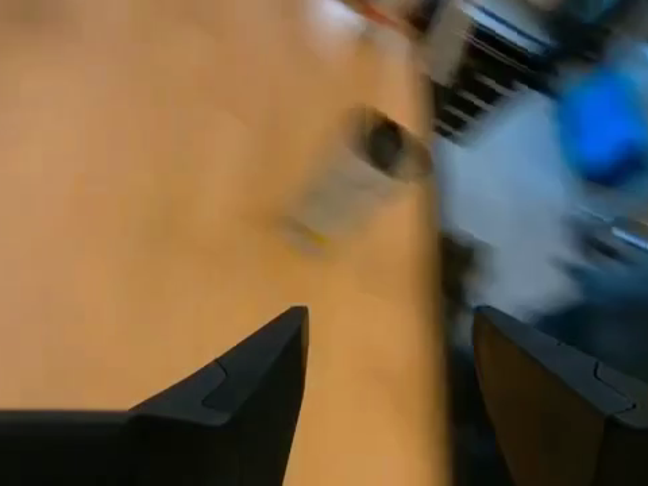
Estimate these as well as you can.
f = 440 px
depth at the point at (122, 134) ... 39.9cm.
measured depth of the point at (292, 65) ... 52.9cm.
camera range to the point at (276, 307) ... 40.1cm.
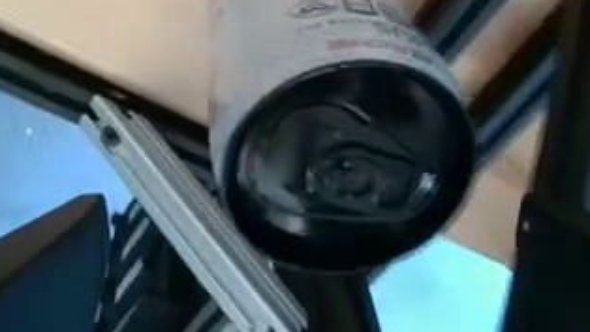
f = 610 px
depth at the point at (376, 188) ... 13.3cm.
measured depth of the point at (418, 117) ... 12.6cm.
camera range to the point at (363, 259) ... 14.1cm.
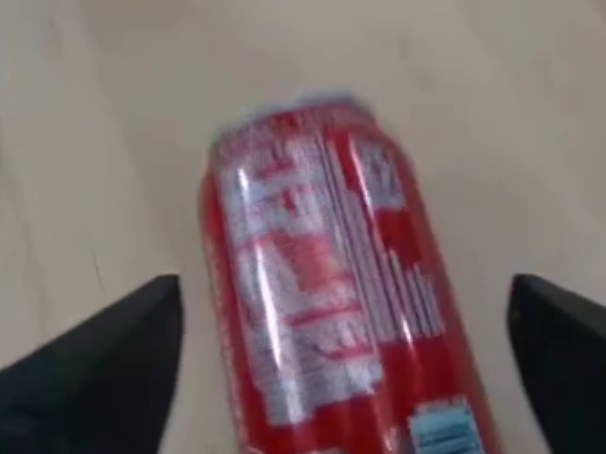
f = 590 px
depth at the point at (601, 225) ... 20.0cm.
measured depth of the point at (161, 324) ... 8.9cm.
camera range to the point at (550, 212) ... 20.3cm.
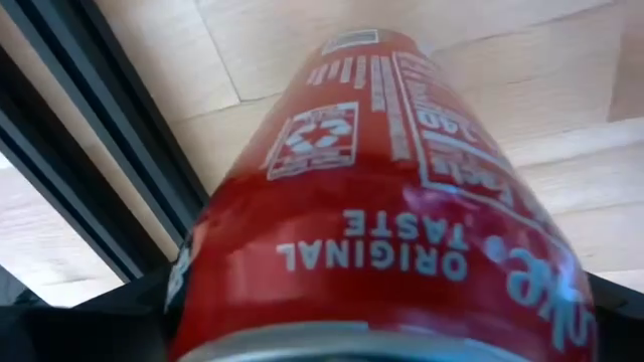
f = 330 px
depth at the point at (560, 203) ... 15.9cm.
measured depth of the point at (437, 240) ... 4.6cm.
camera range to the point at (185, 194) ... 17.2cm.
